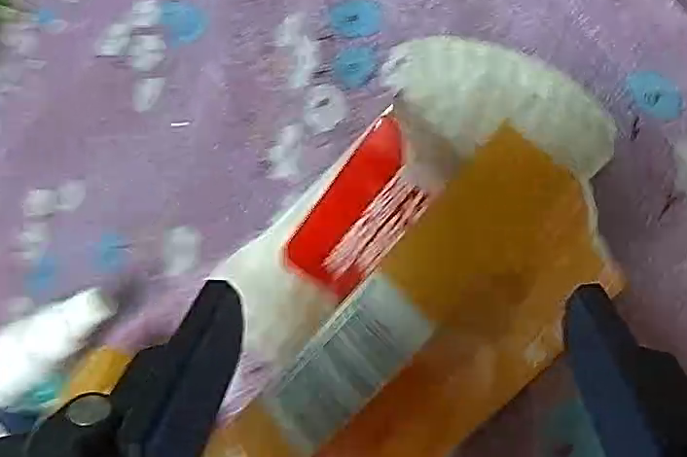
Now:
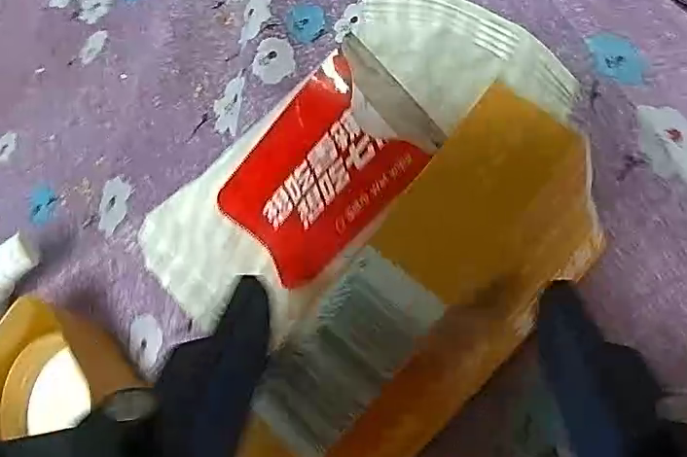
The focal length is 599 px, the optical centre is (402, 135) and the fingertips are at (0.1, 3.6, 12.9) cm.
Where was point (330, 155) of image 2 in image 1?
[386, 210]
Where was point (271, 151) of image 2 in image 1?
[332, 206]
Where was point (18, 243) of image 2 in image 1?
[94, 293]
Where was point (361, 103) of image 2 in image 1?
[413, 160]
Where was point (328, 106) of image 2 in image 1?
[384, 163]
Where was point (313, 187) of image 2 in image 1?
[372, 240]
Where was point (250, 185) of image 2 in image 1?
[314, 238]
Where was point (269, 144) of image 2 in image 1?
[330, 199]
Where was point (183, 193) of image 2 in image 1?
[252, 245]
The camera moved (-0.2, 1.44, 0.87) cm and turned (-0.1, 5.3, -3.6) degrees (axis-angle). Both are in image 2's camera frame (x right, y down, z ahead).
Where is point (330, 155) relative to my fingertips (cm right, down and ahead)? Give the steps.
In image 1: (386, 210)
Lens distortion: small
With the camera's turn undone = (386, 210) rotated by (0.1, -5.3, 3.6) degrees = (326, 207)
Parallax in y = 207 - 155 = 52 px
Pixels from centre = 207 - 135 = 72 px
Depth = (focal length * move down - pixels from centre * move ahead) / parallax = (599 * 1.44 - 72 * 0.87) / 52 = (862.56 - 62.64) / 52 = 799.92 / 52 = 15.4 cm
Right of the camera = (x - centre x) * depth / focal length = (330 - 402) * 15.4 / 599 = -1.9 cm
Down from the camera = (y - centre y) * depth / focal length = (155 - 135) * 15.4 / 599 = 0.5 cm
Offset = (right, down, depth) - fingertips = (-1.9, 0.5, 15.4) - (0.1, 3.6, 12.9) = (-2.0, -3.1, 2.5) cm
Would the fingertips close on that exact spot? no
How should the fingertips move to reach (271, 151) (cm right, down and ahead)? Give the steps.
In image 1: (332, 206)
Lens distortion: small
With the camera's turn undone = (332, 206) rotated by (0.1, -5.3, 3.6) degrees = (271, 200)
Parallax in y = 200 - 151 = 49 px
Pixels from centre = 200 - 135 = 65 px
Depth = (focal length * move down - pixels from centre * move ahead) / parallax = (599 * 1.44 - 65 * 0.87) / 49 = (862.56 - 56.55) / 49 = 806.01 / 49 = 16.4 cm
Right of the camera = (x - centre x) * depth / focal length = (271 - 402) * 16.4 / 599 = -3.6 cm
Down from the camera = (y - centre y) * depth / focal length = (151 - 135) * 16.4 / 599 = 0.4 cm
Offset = (right, down, depth) - fingertips = (-3.6, 0.4, 16.4) - (0.1, 3.6, 12.9) = (-3.7, -3.2, 3.5) cm
Would the fingertips close on that exact spot? no
